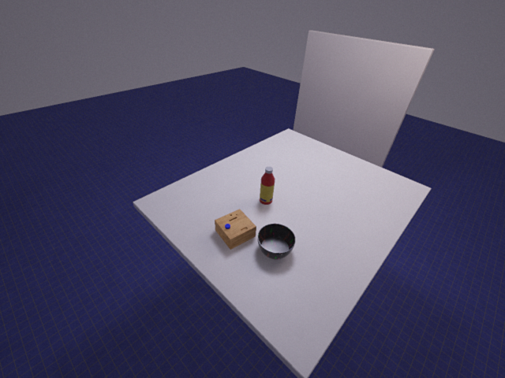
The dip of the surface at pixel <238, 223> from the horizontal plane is 1 degree.
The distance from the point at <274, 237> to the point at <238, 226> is 14.0 centimetres.
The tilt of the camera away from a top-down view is 51 degrees.
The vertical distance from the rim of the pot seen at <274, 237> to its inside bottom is 5.3 centimetres.
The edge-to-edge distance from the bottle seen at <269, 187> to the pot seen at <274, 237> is 15.8 centimetres.
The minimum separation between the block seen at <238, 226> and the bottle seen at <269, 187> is 12.7 centimetres.
